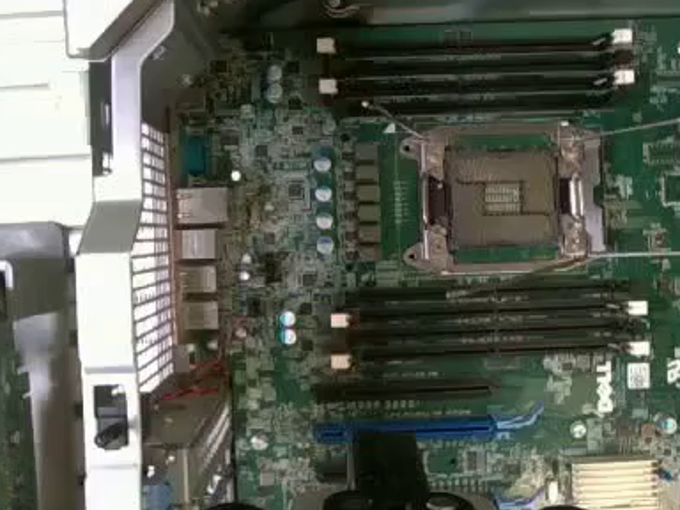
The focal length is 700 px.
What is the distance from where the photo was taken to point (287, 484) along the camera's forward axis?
0.362 meters

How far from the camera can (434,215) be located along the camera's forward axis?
1.173 feet

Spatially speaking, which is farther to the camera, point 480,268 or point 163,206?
point 480,268

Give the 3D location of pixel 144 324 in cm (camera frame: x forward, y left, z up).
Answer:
(25.1, 7.1, -2.5)

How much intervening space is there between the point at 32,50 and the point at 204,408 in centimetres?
22.1

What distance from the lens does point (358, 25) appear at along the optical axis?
1.165ft

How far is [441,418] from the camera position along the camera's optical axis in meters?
0.362

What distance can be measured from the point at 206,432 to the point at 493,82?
0.724 ft

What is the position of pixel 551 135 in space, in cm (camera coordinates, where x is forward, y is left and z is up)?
(35.7, -10.8, 6.1)

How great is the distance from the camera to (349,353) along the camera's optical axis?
34.9cm

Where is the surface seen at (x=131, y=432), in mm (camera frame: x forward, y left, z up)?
(210, 63, -54)

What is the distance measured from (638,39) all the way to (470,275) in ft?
0.490

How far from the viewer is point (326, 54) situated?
0.344 meters

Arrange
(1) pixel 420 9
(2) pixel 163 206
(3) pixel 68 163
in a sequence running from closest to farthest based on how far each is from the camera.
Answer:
(2) pixel 163 206 < (1) pixel 420 9 < (3) pixel 68 163

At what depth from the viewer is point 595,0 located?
1.104 feet

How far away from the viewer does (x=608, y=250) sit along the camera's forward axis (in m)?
0.357

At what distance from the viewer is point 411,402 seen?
1.185 feet

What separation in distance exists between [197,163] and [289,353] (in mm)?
107

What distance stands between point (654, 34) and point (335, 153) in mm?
176

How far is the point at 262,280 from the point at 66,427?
0.452 ft

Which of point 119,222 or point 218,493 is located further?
point 218,493

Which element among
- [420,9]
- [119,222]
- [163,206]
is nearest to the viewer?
[119,222]
